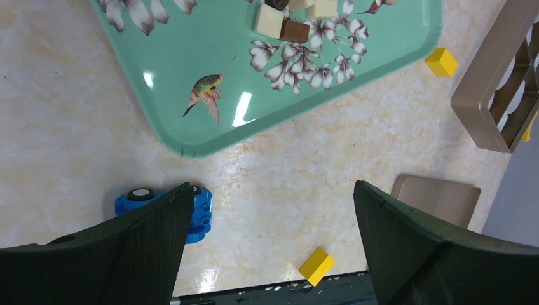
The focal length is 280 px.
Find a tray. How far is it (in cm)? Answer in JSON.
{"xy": [178, 38], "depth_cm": 26.1}
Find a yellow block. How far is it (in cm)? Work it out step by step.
Location: (315, 268)
Opposite edges: (306, 278), (327, 254)
Size in the image = √((327 - 306)² + (278 - 254)²) = 32 px
Actual size ≈ 4.8 cm
Depth = focal length × actual size / size in the image = 280 × 4.8 / 32 = 42.0 cm
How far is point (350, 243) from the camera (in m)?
0.478
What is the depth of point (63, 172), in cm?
24.7
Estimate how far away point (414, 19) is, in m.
0.409
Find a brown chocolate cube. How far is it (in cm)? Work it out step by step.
Location: (294, 30)
Opposite edges: (293, 42), (297, 22)
Size in the image = √((297 - 293)² + (42 - 22)²) = 20 px
Actual size ≈ 2.1 cm
Depth = focal length × actual size / size in the image = 280 × 2.1 / 20 = 29.4 cm
